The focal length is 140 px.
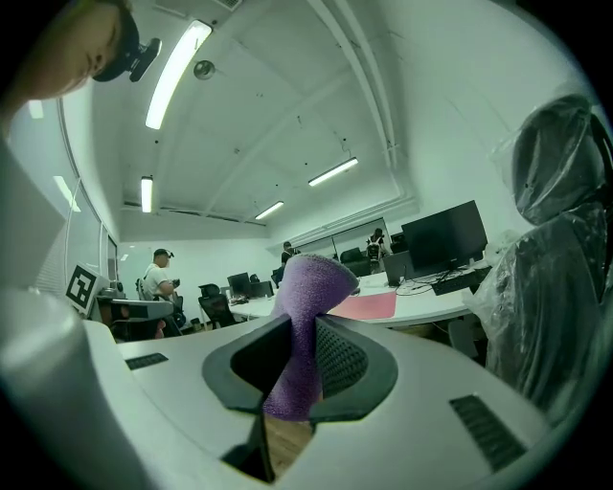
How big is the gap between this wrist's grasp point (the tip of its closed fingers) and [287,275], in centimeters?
2.9

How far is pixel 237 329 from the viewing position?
0.236 ft

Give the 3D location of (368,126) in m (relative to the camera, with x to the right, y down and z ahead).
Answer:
(1.309, -2.373, 2.357)

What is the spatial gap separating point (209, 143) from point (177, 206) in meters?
2.552

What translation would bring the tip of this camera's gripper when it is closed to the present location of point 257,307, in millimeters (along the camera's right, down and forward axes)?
(-557, 729, 1496)

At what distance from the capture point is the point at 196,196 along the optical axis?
338.7 centimetres

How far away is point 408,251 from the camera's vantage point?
1.027 meters

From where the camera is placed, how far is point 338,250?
484.6cm

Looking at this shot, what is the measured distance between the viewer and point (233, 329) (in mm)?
71

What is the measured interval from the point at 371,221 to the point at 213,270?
501.8 cm

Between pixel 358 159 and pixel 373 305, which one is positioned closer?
pixel 373 305

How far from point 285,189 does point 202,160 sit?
2369 millimetres

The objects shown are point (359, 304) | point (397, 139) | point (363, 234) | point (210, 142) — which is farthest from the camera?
point (363, 234)

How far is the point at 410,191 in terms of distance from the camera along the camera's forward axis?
316.7cm

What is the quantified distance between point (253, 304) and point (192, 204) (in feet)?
12.438

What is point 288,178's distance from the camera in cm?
374.7

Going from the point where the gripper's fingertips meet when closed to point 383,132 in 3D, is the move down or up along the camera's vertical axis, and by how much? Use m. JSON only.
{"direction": "up", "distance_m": 1.898}

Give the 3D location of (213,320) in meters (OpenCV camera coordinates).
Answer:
(-1.212, 1.035, 1.604)

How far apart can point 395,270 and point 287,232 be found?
4689 millimetres

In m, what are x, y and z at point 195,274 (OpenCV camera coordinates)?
(-3.066, 0.900, 3.492)

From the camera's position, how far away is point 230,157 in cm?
256.4

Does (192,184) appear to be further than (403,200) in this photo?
No

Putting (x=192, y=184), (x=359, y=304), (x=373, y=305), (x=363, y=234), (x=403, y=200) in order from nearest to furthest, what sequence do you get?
(x=373, y=305)
(x=359, y=304)
(x=192, y=184)
(x=403, y=200)
(x=363, y=234)

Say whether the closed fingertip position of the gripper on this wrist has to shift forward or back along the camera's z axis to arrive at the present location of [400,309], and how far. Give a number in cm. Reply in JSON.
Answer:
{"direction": "forward", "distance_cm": 56.4}

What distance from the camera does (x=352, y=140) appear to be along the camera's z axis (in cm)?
271.4

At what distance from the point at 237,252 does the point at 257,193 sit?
2134mm

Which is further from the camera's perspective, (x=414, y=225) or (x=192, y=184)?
(x=192, y=184)
